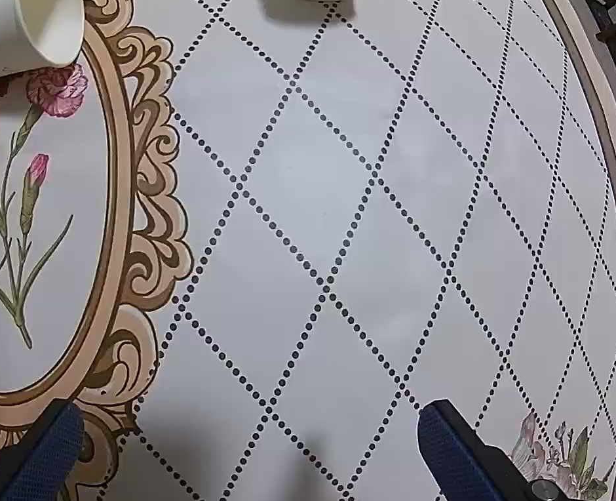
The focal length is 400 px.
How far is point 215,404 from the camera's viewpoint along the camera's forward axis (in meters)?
0.176

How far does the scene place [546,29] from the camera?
253 mm

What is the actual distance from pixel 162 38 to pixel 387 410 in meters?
0.231

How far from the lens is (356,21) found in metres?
0.215

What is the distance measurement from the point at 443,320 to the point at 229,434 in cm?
12.3

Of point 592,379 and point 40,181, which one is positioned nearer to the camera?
point 40,181

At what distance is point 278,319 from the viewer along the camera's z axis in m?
0.187

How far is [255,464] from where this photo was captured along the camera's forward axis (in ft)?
0.578

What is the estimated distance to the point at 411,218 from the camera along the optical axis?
205mm

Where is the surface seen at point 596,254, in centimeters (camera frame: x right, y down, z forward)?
(20.5, -0.3, 23.3)

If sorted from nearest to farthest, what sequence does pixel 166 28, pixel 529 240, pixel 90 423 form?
pixel 90 423 → pixel 166 28 → pixel 529 240

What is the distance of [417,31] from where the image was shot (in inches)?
8.78

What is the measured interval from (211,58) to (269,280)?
0.122 metres

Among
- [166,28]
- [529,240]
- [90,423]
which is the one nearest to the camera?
[90,423]

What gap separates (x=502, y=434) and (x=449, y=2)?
0.918 ft

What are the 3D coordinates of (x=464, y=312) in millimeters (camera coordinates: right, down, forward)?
(85, 31, 206)

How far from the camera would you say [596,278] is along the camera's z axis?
0.757ft

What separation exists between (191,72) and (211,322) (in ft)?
0.423

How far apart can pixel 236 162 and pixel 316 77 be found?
66mm

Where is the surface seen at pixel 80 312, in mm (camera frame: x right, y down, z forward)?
(-107, 28, 169)

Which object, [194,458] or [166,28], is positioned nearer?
[194,458]

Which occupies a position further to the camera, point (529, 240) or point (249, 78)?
point (529, 240)

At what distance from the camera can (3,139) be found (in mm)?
169
